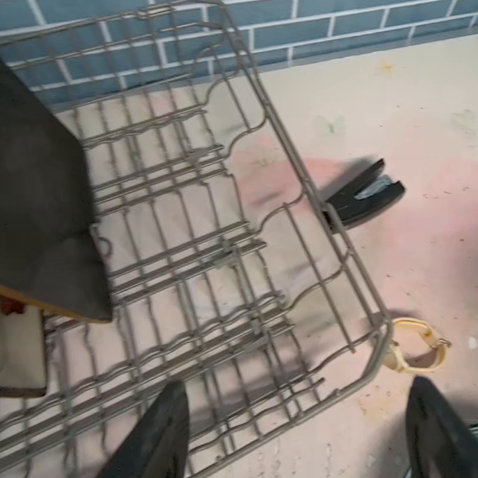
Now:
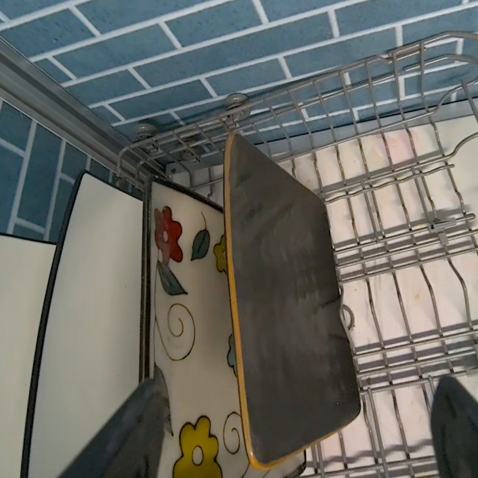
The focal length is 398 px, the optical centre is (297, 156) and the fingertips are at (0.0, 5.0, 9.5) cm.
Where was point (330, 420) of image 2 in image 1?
[65, 299]
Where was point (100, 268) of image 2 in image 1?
out of view
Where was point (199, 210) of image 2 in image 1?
out of view
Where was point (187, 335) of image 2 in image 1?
out of view
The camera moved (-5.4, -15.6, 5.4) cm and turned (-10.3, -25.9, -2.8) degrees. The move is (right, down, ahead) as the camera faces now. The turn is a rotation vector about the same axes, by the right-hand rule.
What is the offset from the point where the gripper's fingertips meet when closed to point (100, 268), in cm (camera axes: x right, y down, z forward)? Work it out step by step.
In image 1: out of view, so can't triangulate
Depth ≈ 31.3 cm
Right of the camera ≈ -15.5 cm
Down from the camera ≈ 8.2 cm
Offset = (right, down, depth) - fingertips = (-15.5, 8.2, 31.3) - (0.0, 5.0, 9.5) = (-15.5, 3.2, 21.8) cm
Between the fingers? no
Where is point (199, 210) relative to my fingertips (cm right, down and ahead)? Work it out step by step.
In image 1: out of view, so can't triangulate
Depth ≈ 34.2 cm
Right of the camera ≈ -8.4 cm
Down from the camera ≈ 4.3 cm
Offset = (right, down, depth) - fingertips = (-8.4, 4.3, 34.2) - (0.0, 5.0, 9.5) = (-8.4, -0.7, 24.7) cm
Between the fingers? no
